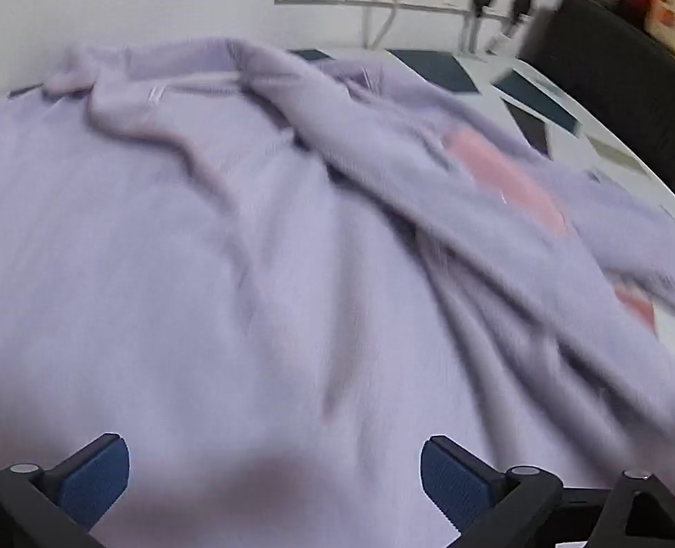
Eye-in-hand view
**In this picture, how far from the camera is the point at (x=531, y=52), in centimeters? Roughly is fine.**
67

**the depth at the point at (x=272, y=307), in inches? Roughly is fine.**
11

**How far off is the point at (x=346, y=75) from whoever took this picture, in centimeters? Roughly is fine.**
43

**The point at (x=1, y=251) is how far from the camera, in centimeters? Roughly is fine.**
27

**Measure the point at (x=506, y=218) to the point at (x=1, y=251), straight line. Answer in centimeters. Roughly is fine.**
32

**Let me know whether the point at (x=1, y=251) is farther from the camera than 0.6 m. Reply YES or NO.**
NO

